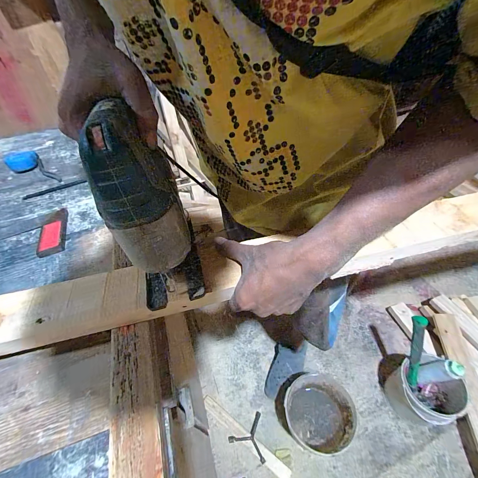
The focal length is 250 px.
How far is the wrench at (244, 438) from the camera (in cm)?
84.2
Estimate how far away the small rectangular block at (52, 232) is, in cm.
49.0
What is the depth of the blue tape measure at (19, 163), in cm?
67.7
